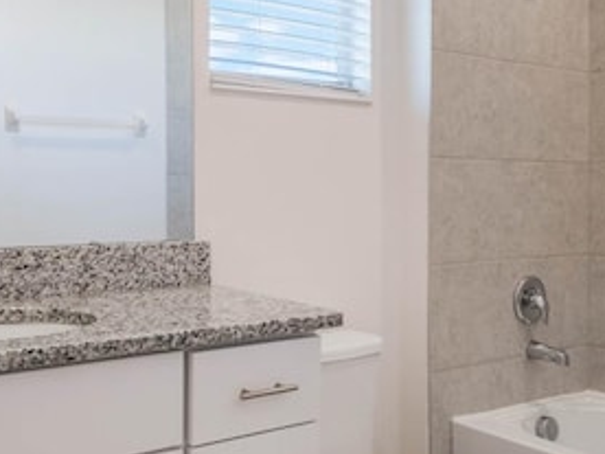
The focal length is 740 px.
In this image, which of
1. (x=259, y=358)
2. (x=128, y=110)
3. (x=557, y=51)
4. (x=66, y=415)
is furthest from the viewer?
(x=557, y=51)

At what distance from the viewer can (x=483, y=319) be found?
2.38 meters

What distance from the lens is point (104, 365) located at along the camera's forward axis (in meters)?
1.14

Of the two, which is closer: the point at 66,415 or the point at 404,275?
the point at 66,415

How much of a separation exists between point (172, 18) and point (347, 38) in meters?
0.61

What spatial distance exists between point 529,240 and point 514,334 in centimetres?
31

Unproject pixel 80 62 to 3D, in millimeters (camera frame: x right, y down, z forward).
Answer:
(-526, -389, 1698)

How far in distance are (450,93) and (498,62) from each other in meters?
0.25

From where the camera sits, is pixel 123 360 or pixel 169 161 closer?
pixel 123 360

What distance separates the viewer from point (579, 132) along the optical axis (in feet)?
8.62

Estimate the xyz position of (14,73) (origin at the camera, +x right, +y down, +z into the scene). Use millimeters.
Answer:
(-646, -344, 1606)

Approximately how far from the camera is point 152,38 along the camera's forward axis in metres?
1.80

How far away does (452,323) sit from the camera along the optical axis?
231 centimetres

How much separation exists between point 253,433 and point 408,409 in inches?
43.1

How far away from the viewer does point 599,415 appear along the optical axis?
2.51 meters

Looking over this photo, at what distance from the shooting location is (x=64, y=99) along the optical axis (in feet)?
5.51

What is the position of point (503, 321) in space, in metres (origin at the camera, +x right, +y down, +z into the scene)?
(0.64, 0.29, 2.43)

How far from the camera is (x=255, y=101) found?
199 centimetres

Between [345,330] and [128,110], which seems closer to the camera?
[128,110]

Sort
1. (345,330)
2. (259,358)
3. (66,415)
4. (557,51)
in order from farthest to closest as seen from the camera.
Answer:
1. (557,51)
2. (345,330)
3. (259,358)
4. (66,415)

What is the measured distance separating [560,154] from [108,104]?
1574 millimetres

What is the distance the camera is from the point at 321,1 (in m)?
2.15

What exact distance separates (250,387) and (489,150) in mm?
1354
